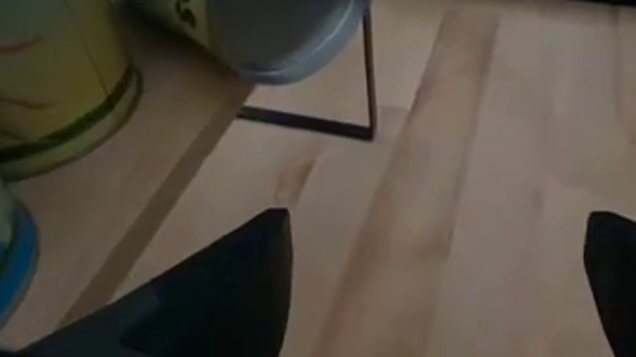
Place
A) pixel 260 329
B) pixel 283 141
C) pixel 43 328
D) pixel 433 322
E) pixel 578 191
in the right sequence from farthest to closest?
pixel 283 141 → pixel 578 191 → pixel 433 322 → pixel 43 328 → pixel 260 329

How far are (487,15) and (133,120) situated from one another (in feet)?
1.166

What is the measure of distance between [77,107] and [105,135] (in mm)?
12

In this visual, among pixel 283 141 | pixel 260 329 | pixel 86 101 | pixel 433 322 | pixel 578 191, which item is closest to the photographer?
pixel 260 329

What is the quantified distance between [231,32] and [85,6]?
0.039m

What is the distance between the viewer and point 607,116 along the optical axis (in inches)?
14.94

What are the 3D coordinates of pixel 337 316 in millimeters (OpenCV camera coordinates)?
(11, 68, 306)

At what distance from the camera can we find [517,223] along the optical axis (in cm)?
33.1

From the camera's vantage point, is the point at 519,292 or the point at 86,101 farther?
the point at 519,292

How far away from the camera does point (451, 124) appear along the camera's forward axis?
15.35 inches

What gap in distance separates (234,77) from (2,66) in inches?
2.65

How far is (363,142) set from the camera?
1.266 ft

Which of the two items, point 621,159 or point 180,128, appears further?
point 621,159

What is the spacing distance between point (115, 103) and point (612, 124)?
0.314 metres

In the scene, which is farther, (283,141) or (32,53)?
(283,141)

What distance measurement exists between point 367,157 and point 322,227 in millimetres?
59

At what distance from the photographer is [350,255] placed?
33.0 cm

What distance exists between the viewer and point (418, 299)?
30.7 cm

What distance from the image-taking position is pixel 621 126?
0.373 m

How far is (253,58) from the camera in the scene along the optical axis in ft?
0.618

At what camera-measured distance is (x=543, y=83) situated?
40.9cm

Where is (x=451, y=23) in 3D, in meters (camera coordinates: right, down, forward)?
(0.107, -0.124, 0.467)

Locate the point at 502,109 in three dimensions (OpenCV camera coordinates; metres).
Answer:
(0.124, -0.047, 0.395)
